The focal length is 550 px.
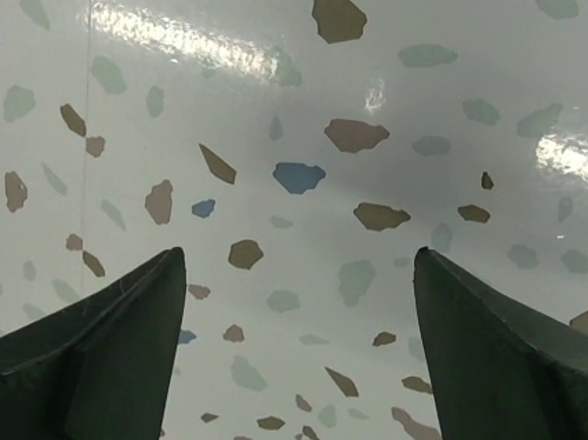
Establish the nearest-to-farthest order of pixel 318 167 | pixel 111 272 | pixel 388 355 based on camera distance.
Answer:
pixel 318 167
pixel 388 355
pixel 111 272

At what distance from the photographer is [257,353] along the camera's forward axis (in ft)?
0.785

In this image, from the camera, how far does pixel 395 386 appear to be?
22.5 cm

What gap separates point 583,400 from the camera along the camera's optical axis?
0.200 ft

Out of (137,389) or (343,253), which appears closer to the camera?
(137,389)

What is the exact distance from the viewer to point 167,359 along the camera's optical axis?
0.430 feet

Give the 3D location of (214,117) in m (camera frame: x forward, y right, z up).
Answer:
(0.193, -0.028, 0.036)

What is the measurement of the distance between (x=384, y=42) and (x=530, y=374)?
0.384ft

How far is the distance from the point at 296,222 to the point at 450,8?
0.298 feet

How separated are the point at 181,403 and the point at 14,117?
0.499 feet

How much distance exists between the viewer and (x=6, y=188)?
239 millimetres

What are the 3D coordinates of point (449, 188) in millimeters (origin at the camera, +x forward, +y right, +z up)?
(179, 52, 11)

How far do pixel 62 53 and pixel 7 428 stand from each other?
17.0cm

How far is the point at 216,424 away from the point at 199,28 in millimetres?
187

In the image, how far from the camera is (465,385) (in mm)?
105

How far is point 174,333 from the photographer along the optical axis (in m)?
0.138

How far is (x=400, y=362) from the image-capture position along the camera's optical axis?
8.58 inches

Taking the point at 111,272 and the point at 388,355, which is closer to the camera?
the point at 388,355

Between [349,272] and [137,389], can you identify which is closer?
[137,389]

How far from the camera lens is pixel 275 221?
20.5 centimetres

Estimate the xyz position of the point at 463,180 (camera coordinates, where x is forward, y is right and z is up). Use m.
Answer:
(0.176, 0.055, 0.013)

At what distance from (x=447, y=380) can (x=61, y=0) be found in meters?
0.177

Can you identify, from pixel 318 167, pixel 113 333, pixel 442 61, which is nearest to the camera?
pixel 113 333
